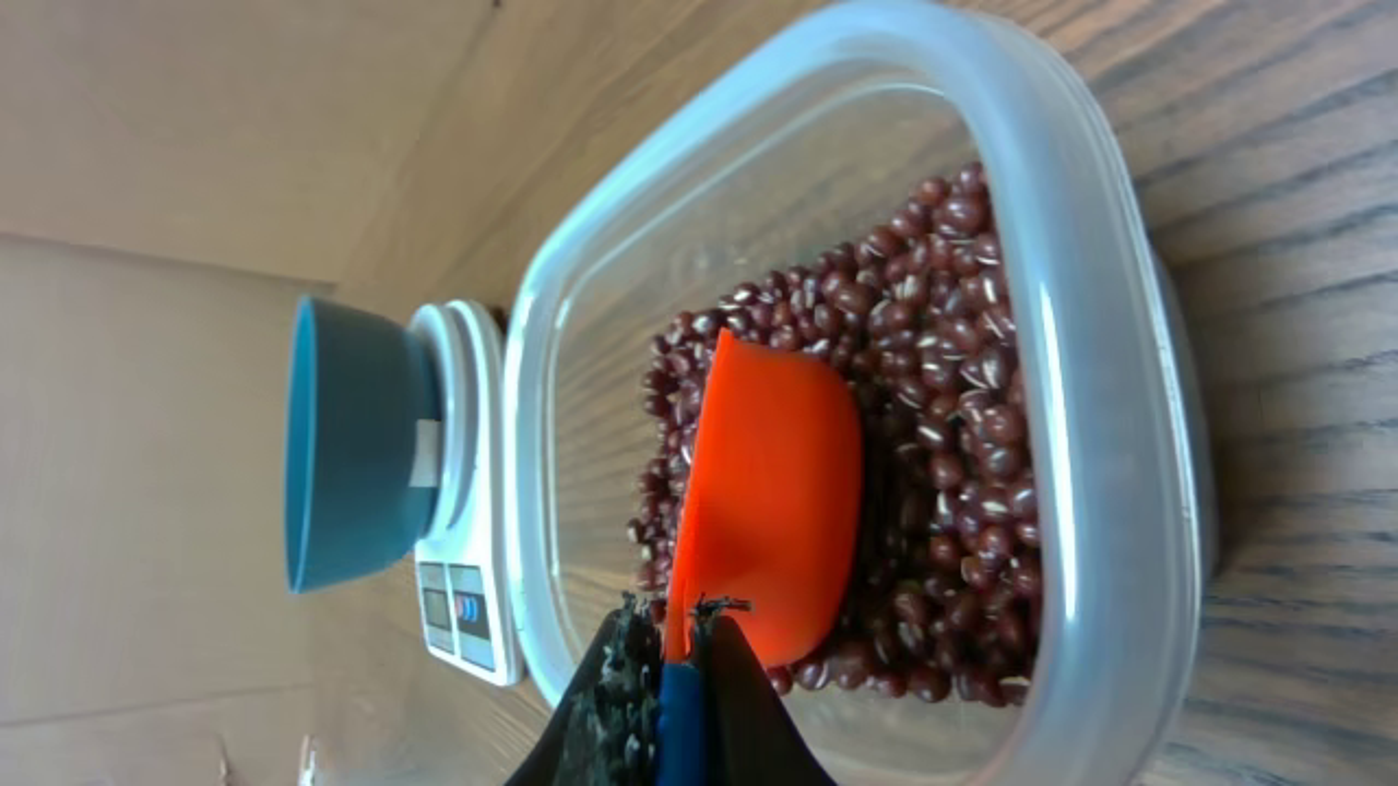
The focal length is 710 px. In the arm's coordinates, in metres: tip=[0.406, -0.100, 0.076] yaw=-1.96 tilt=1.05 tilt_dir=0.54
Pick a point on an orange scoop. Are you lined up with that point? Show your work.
Orange scoop: at (769, 520)
Spot straight below the gripper: (926, 610)
Offset right in the picture ~ -0.010 m
Offset up in the picture ~ 0.016 m
Picture right, in the arm's axes = (cos(yaw), sin(yaw)) = (cos(-1.96), sin(-1.96)) = (-0.379, -0.925)
Picture up, in the arm's axes = (-sin(yaw), cos(yaw)) = (0.925, -0.379)
Move = offset right * picture right + offset up * picture up = -0.010 * (-0.379, -0.925) + 0.016 * (0.925, -0.379) = (0.019, 0.003) m
New position = tip + move = (0.406, -0.100) + (0.019, 0.003) = (0.425, -0.097) m
Length of the move = sqrt(0.019**2 + 0.003**2) = 0.019 m
Lined up (within 0.02 m)? 0.019 < 0.02, so yes
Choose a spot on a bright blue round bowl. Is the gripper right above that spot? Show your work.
Bright blue round bowl: at (361, 396)
Spot straight below the gripper: (926, 610)
Offset right in the picture ~ -0.295 m
Offset up in the picture ~ 0.061 m
Picture right, in the arm's axes = (cos(yaw), sin(yaw)) = (cos(-1.96), sin(-1.96)) = (-0.379, -0.925)
Picture up, in the arm's axes = (-sin(yaw), cos(yaw)) = (0.925, -0.379)
Move = offset right * picture right + offset up * picture up = -0.295 * (-0.379, -0.925) + 0.061 * (0.925, -0.379) = (0.168, 0.250) m
New position = tip + move = (0.406, -0.100) + (0.168, 0.250) = (0.574, 0.150) m
Length of the move = sqrt(0.168**2 + 0.250**2) = 0.301 m
Lined up (within 0.02 m)? 0.301 >= 0.02, so no
